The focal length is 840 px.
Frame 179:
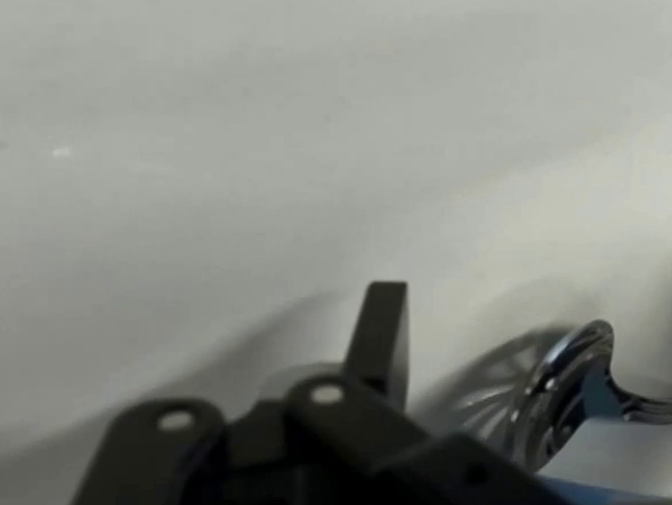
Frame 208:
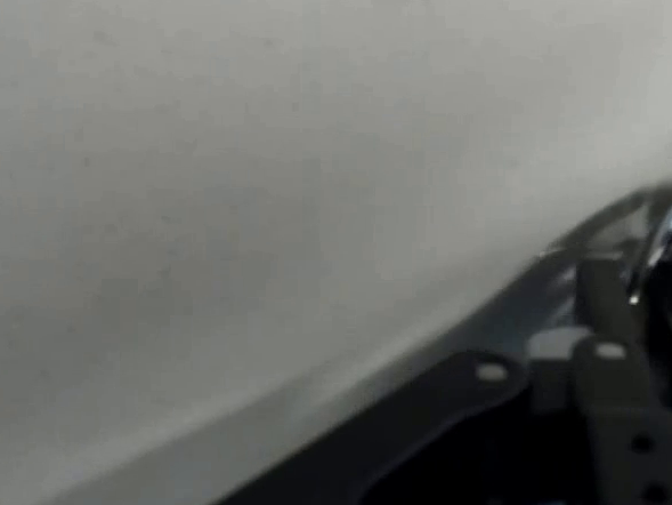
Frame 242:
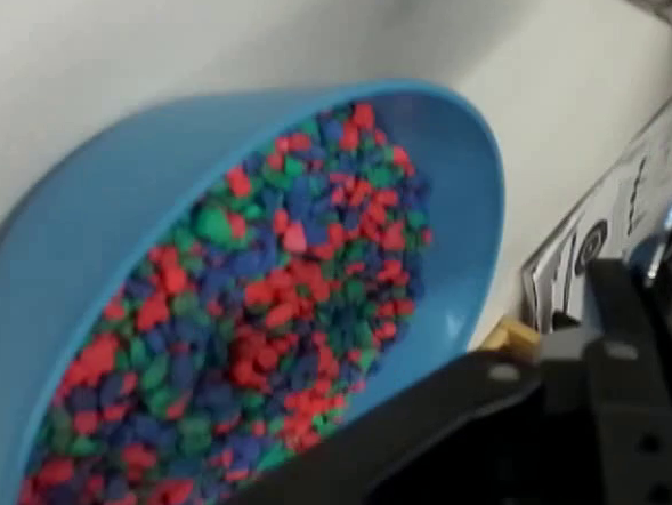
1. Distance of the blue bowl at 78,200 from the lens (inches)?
About 7.8 inches from the camera.
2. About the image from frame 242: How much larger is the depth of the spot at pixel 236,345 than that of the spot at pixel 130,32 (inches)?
1.6 inches more distance.
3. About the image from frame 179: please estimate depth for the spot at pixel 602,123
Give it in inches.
The depth is 8.2 inches.
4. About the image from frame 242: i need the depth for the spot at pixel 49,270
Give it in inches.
Estimated at 7.4 inches.
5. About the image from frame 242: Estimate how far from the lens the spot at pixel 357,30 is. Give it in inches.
I'd estimate 11.1 inches.
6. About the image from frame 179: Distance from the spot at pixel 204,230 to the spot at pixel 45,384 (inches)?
Close to 1.4 inches.
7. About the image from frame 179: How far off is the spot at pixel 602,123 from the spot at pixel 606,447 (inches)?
Best guess: 4.9 inches.
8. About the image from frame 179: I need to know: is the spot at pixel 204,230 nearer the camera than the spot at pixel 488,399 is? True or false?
true
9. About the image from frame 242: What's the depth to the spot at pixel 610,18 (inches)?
It's roughly 16.8 inches from the lens.
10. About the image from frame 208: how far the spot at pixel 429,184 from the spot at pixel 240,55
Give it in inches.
Somewhere around 1.7 inches.
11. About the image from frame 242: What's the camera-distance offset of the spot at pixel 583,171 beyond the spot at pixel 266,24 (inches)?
Roughly 9.6 inches.
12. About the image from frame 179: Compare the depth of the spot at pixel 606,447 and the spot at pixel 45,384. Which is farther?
That's the spot at pixel 606,447.
